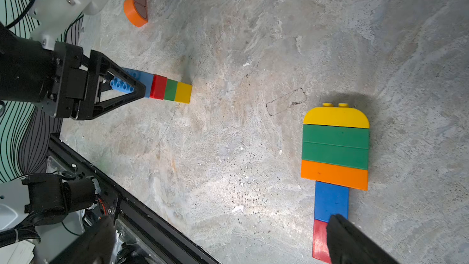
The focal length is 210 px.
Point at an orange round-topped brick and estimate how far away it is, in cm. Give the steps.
Position in the image: (136, 9)
Edge pixels: (124, 10), (147, 9)
Apparent span = √((147 − 124)² + (10 − 9)²) = 23 px
True span ≈ 4.9 cm
Depth = focal length × true span ÷ apparent span = 210 × 4.9 ÷ 23 = 44.7 cm
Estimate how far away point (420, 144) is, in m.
0.217
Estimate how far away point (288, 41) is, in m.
0.300
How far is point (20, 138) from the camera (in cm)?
63.3
